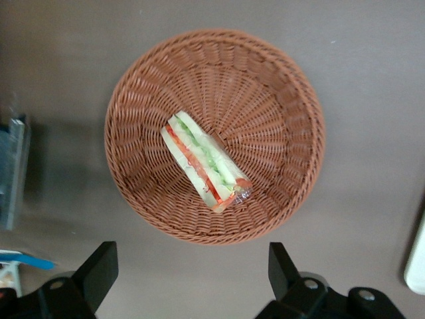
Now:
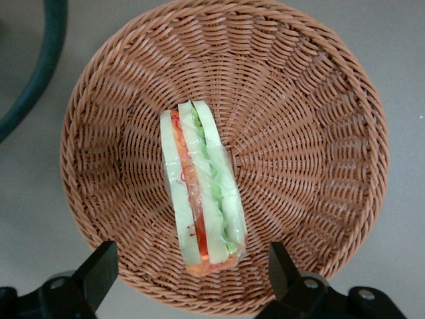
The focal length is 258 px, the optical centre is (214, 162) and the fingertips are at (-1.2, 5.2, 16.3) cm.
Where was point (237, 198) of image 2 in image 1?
[224, 160]
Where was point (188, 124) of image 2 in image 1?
[178, 130]
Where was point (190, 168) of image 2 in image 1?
[191, 156]
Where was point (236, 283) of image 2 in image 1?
[246, 217]
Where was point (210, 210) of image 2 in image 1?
[211, 174]
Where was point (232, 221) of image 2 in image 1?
[225, 173]
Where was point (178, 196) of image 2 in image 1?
[191, 175]
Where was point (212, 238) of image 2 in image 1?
[218, 188]
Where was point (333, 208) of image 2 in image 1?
[296, 161]
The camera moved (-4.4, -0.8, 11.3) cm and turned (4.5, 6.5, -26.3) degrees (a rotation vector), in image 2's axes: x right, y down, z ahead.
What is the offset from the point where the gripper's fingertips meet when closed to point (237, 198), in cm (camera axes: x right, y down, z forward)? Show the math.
Match in image 1: (224, 160)
Lens distortion: small
Corrected for the turn = (224, 160) rotated by (-4.5, -6.5, 26.3) degrees = (191, 178)
Shift in x = 191 - 237 = -46 px
Pixels from centre = 191 - 214 = -23 px
Depth = (focal length * move right - pixels from centre * move ahead) / shift = (258 * (-4.4) - (-23) * 11.3) / (-46) = (-1135.2 - (-259.9)) / (-46) = -875.3 / (-46) = 19.0 cm
Right of the camera = (x - centre x) * depth / focal length = (237 - 214) * 19.0 / 258 = 1.7 cm
Down from the camera = (y - centre y) * depth / focal length = (198 - 162) * 19.0 / 258 = 2.7 cm
Offset = (right, down, depth) - fingertips = (1.7, 2.7, 19.0) - (-1.2, 5.2, 16.3) = (2.9, -2.5, 2.7) cm
Between the fingers? no
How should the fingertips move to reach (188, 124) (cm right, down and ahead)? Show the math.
Match in image 1: (178, 130)
Lens distortion: small
Corrected for the turn = (178, 130) rotated by (-4.5, -6.5, 26.3) degrees = (163, 130)
Shift in x = 163 - 188 = -25 px
Pixels from centre = 163 - 214 = -51 px
Depth = (focal length * move right - pixels from centre * move ahead) / shift = (258 * (-4.4) - (-51) * 11.3) / (-25) = (-1135.2 - (-576.3)) / (-25) = -558.9 / (-25) = 22.4 cm
Right of the camera = (x - centre x) * depth / focal length = (188 - 214) * 22.4 / 258 = -2.3 cm
Down from the camera = (y - centre y) * depth / focal length = (124 - 162) * 22.4 / 258 = -3.3 cm
Offset = (right, down, depth) - fingertips = (-2.3, -3.3, 22.4) - (-1.2, 5.2, 16.3) = (-1.1, -8.5, 6.1) cm
Between the fingers? no
